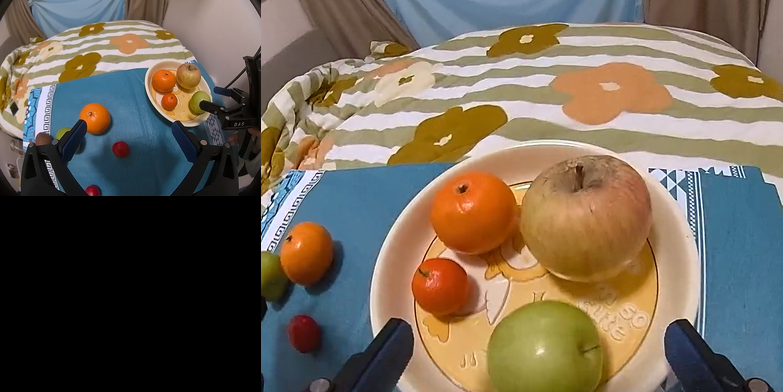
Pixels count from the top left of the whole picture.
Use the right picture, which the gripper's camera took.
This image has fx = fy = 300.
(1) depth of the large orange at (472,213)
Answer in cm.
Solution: 17.4 centimetres
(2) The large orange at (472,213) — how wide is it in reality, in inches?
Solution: 2.2 inches
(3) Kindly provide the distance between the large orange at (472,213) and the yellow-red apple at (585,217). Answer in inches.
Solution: 2.9 inches
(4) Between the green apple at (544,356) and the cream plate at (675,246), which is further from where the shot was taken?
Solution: The cream plate
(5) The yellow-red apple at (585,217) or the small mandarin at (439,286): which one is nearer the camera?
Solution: The yellow-red apple
